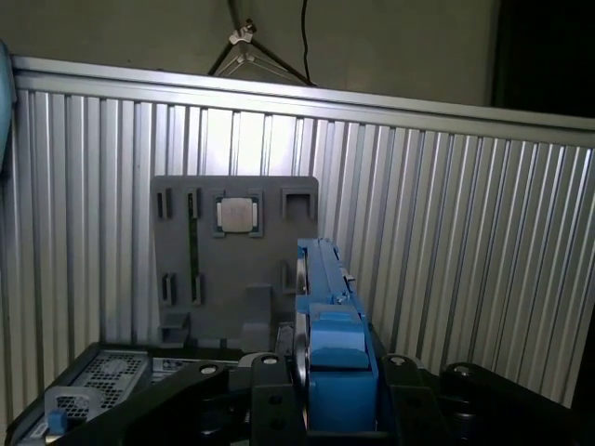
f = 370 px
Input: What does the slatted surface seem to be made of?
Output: Metal, likely aluminium
Input: In this picture, how far from the camera is the small chip at pixel <234, 215>?
Output: I'd say 0.448 metres.
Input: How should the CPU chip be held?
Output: Gently, by its edges
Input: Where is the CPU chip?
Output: The CPU chip is in the grey fixture plate.
